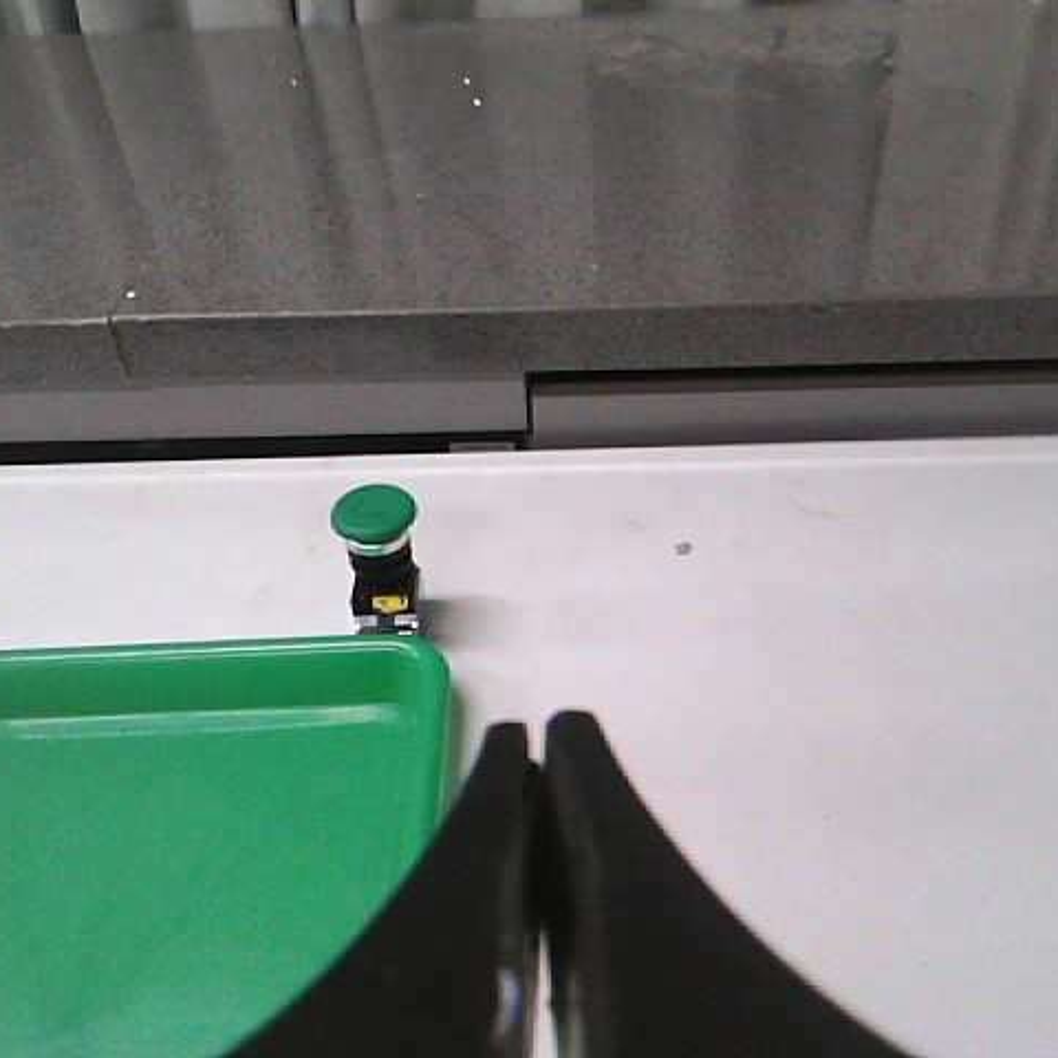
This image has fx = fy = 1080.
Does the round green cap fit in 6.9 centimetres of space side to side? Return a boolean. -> true
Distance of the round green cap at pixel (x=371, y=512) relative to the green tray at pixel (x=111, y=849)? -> Best guess: 17.1 centimetres.
